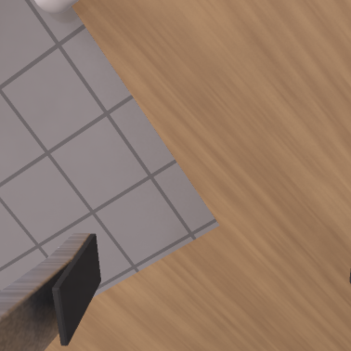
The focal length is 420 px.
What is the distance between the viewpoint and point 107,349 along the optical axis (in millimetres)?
325

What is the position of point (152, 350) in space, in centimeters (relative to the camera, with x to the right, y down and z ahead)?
(-1.7, 13.3, 32.0)

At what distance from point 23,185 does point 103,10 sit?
0.13m

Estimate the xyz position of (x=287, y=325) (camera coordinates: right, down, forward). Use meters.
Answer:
(0.082, 0.110, 0.299)

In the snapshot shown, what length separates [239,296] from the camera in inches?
11.70

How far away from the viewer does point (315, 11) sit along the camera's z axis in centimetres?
23.8

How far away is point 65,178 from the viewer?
289 mm

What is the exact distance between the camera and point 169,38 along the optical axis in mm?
254

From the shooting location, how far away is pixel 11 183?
29.5 centimetres

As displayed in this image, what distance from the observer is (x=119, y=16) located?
0.836 feet

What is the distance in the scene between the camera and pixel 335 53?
0.24 m

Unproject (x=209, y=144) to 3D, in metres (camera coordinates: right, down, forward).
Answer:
(0.022, -0.020, 0.269)

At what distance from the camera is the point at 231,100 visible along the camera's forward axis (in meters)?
0.26

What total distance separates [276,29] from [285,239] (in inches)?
5.34
